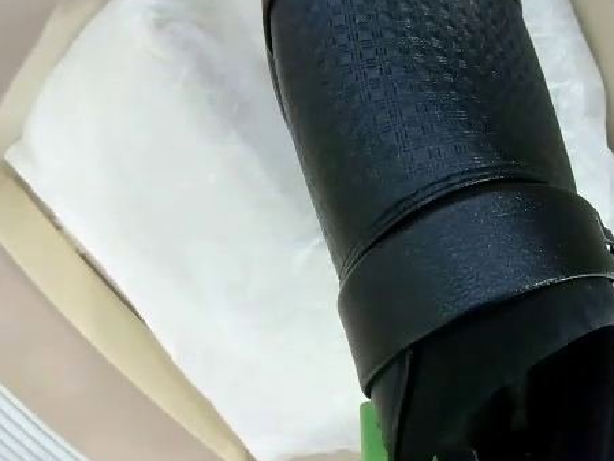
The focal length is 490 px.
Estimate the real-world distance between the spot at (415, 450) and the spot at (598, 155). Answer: The spot at (415, 450) and the spot at (598, 155) are 24.5 cm apart.
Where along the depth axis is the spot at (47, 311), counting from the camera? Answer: The range from the camera to the spot at (47, 311) is 39.8 cm.
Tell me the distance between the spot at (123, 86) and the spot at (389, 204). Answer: The spot at (389, 204) lies at a distance from the spot at (123, 86) of about 20.6 cm.
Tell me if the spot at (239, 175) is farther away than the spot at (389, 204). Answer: yes
